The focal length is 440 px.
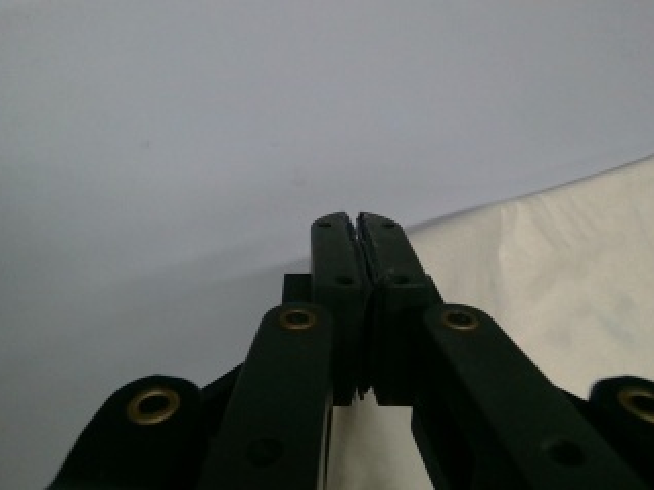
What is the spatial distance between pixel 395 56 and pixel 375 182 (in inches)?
3.35

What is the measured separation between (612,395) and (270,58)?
7.95 inches

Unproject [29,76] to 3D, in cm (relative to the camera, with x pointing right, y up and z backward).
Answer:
(-12.5, 7.1, -18.2)

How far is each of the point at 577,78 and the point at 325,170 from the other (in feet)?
0.577

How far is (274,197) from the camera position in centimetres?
18.1

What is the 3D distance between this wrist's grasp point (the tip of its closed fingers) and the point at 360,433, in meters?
0.066

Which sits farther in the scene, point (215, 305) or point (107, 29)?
point (107, 29)

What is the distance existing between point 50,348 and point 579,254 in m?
0.214

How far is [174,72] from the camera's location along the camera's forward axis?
7.84 inches

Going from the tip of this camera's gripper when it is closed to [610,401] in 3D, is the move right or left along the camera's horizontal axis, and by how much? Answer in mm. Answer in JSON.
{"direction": "right", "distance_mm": 30}

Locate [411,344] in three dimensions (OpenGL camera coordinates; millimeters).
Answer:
(16, -19, -83)

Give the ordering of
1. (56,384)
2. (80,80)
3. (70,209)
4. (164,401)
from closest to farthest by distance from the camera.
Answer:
(164,401), (56,384), (70,209), (80,80)

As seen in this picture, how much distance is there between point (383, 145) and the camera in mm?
205

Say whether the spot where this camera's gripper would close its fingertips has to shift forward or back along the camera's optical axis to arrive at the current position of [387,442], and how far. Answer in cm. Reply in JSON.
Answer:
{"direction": "forward", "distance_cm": 3.5}

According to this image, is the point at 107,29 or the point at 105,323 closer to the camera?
the point at 105,323

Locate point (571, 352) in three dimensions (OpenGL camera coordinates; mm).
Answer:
(98, -43, -178)

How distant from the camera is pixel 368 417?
0.150m

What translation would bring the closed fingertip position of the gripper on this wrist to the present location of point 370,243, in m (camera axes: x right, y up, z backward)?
(0.002, 0.007, 0.010)

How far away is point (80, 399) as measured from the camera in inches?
5.26

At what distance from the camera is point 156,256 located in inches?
6.27

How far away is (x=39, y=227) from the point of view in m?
0.155

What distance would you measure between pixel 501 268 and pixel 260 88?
13.5 centimetres

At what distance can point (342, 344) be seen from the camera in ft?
0.277

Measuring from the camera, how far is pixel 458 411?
0.204ft

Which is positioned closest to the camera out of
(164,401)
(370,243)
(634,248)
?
(164,401)

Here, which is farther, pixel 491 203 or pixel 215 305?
pixel 491 203
